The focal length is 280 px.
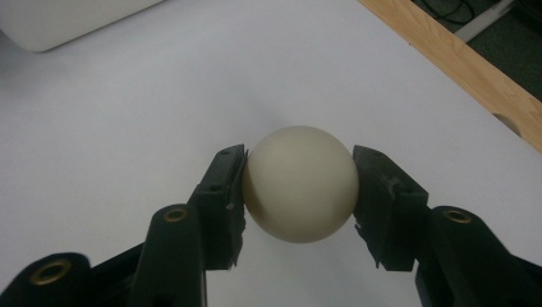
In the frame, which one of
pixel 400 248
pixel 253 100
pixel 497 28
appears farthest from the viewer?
pixel 497 28

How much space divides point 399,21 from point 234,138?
11.84 inches

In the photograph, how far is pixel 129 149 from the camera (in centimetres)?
25.8

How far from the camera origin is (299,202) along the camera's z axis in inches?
3.31

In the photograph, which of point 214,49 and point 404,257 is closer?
point 404,257

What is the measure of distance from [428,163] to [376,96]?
0.09 meters

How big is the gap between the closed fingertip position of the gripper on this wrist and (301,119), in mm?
185

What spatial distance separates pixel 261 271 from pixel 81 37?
0.30m

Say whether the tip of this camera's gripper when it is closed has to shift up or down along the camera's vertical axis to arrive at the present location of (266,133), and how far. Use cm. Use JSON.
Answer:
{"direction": "up", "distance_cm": 2.6}

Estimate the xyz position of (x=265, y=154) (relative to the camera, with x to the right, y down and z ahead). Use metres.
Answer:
(-0.002, 0.000, 0.091)

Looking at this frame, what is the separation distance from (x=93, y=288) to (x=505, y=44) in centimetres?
175.6

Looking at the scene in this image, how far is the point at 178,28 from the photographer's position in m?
0.32

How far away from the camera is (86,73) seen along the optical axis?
0.28 m

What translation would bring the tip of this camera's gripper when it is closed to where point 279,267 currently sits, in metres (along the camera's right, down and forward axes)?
(-0.001, 0.090, 0.121)

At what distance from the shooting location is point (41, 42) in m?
0.27

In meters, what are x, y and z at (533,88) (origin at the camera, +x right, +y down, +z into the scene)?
(1.145, -0.280, 1.203)

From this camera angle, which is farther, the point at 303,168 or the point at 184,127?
the point at 184,127

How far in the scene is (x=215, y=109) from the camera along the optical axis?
28.4 centimetres

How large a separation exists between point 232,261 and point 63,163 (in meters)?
0.24

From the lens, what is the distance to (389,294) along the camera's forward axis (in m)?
0.23

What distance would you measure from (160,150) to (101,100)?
0.08m

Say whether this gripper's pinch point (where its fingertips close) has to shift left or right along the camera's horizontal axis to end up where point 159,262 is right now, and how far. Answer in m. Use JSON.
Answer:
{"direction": "left", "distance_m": 0.031}

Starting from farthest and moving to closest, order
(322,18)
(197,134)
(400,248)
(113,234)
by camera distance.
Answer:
1. (322,18)
2. (197,134)
3. (113,234)
4. (400,248)

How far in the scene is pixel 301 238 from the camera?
88mm

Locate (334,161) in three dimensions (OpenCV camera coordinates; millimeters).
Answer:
(20, 3, 89)

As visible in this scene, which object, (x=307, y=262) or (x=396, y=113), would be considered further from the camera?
(x=396, y=113)

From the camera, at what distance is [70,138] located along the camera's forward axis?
0.837 ft
